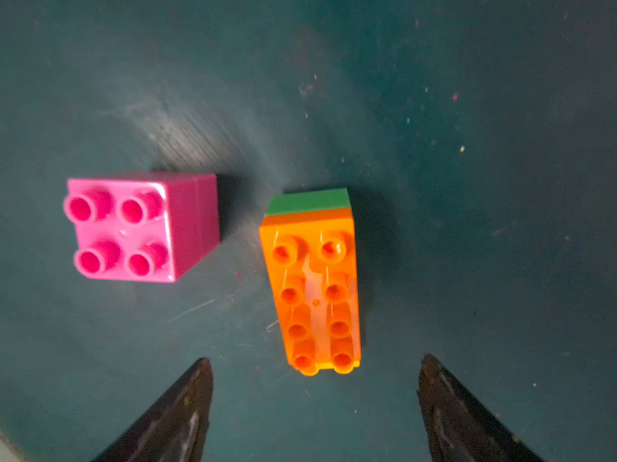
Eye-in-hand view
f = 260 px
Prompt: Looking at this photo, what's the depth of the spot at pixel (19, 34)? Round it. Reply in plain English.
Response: 11 centimeters, roughly.

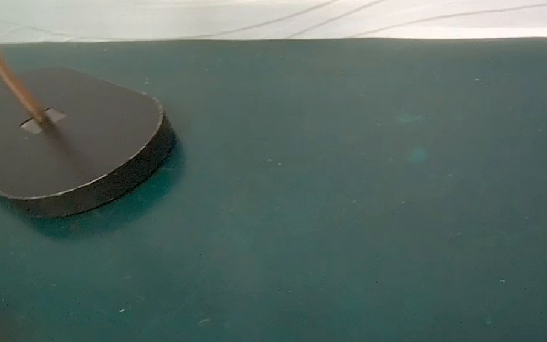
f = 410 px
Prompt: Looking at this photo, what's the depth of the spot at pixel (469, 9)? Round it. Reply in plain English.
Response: 38 centimeters, roughly.

